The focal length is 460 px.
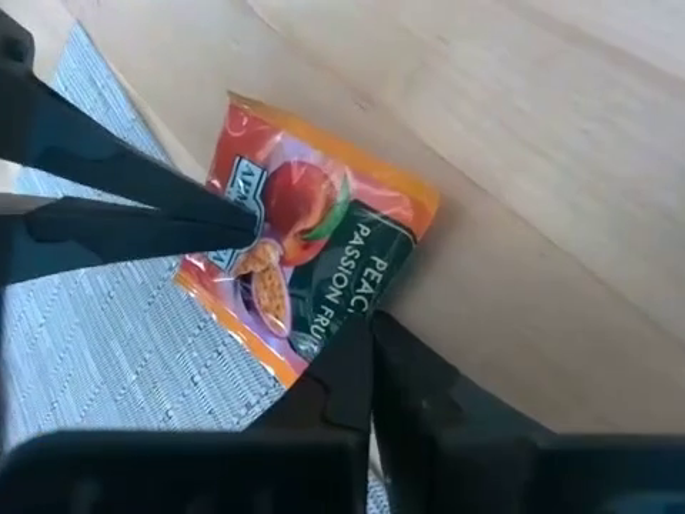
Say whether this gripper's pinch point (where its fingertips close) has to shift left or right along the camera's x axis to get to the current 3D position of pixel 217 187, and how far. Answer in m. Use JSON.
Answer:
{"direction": "left", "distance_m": 0.041}

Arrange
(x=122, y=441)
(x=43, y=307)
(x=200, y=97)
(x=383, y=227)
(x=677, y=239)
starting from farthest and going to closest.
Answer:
(x=43, y=307), (x=200, y=97), (x=383, y=227), (x=677, y=239), (x=122, y=441)

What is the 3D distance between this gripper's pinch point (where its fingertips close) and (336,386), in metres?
0.04

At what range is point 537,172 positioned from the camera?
76 millimetres

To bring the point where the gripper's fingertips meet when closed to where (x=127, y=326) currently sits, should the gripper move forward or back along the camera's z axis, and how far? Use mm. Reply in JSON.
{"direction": "forward", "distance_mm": 44}

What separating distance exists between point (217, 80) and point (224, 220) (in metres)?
0.04

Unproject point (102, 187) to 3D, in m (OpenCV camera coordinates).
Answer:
(-0.057, -0.016, 0.106)

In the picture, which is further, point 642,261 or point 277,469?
point 642,261

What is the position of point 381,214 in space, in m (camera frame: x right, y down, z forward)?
(0.008, -0.008, 0.093)

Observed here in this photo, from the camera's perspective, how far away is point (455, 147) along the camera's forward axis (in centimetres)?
8.4

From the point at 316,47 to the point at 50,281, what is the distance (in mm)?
153

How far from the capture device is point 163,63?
13.1cm

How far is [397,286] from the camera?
0.09m

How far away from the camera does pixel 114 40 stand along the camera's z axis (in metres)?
0.15

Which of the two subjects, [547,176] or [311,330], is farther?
[311,330]

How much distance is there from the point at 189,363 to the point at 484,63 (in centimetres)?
11.0

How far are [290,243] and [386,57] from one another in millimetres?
45

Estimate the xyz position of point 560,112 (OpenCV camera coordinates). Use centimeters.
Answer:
(3.5, -2.3, 7.4)

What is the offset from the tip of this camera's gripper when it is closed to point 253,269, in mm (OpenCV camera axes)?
(-30, -15, 5)

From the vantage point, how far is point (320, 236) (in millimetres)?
102

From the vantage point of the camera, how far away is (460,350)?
86 mm

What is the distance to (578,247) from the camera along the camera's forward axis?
7.3cm

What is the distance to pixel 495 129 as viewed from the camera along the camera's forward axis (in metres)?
0.08

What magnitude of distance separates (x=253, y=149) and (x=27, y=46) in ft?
0.17

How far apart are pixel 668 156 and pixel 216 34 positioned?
10.4 centimetres

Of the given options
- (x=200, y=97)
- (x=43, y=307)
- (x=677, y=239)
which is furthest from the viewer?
(x=43, y=307)
